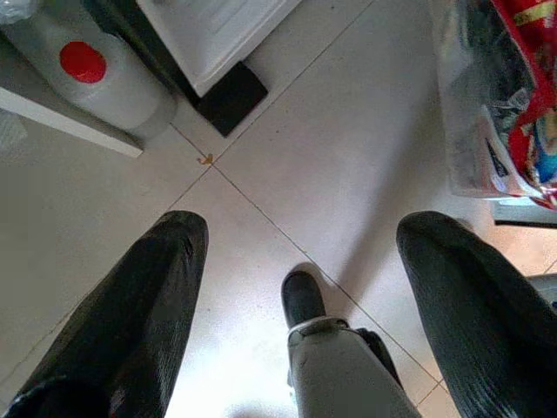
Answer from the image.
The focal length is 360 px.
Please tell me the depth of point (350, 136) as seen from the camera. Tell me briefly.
It's about 0.628 meters away.

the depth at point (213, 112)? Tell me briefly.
I'd say 0.586 meters.

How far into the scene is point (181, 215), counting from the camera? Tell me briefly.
The camera is 0.093 meters from point (181, 215).

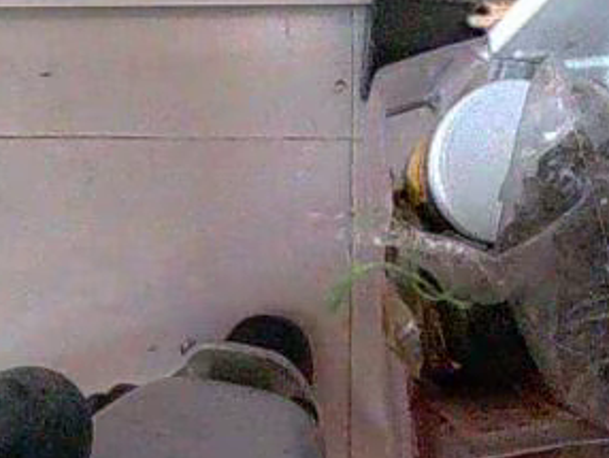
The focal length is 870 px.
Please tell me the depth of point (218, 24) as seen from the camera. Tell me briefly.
It's about 0.601 meters away.

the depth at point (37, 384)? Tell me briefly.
I'd say 0.097 meters.

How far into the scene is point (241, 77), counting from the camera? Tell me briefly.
The camera is 0.616 meters from point (241, 77).

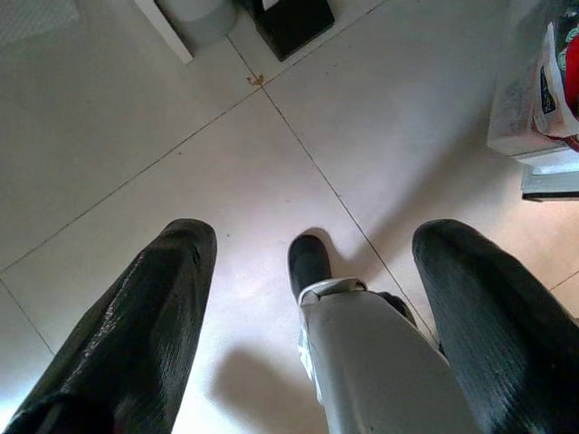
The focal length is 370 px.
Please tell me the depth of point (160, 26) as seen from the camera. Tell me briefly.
It's about 0.499 meters away.

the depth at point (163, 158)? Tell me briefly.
I'd say 0.628 meters.

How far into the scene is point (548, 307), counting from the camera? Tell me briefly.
The camera is 0.062 meters from point (548, 307).

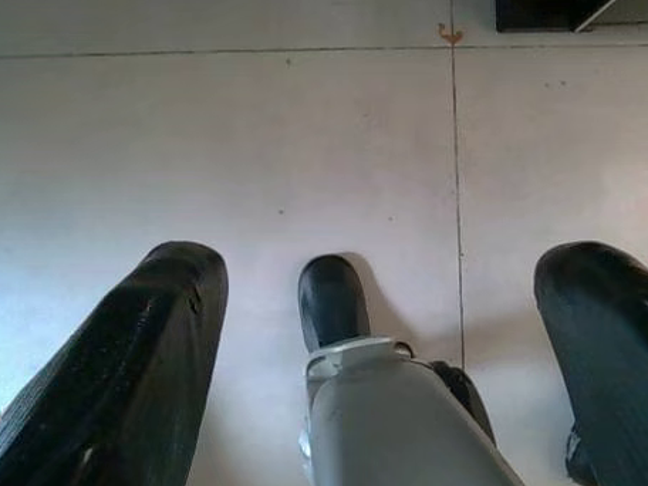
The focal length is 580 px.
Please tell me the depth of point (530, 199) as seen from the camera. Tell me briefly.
It's about 0.629 meters away.

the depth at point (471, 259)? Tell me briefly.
I'd say 0.631 meters.

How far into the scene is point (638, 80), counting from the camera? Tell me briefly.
The camera is 0.625 meters from point (638, 80).

